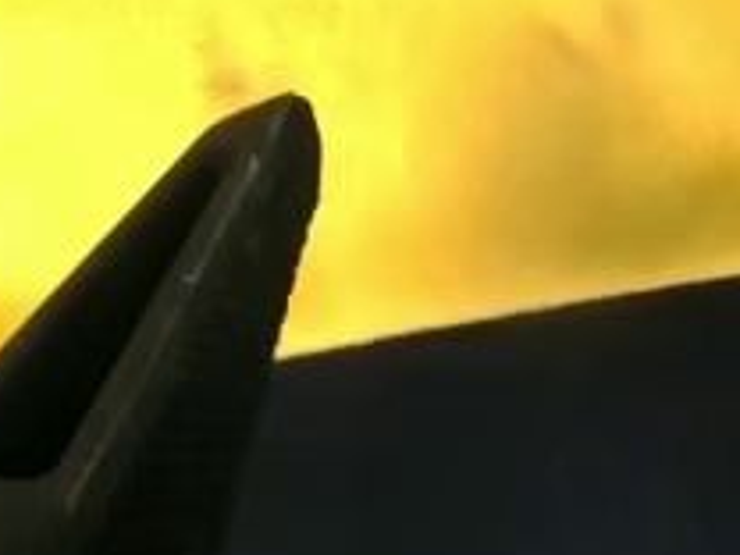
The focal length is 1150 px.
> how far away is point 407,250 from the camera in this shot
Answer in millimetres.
255 mm
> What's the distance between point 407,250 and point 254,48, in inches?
2.1 in
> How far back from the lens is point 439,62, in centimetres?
23.9 cm
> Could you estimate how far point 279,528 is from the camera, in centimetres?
29.1 cm
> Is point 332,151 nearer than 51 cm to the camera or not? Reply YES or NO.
YES
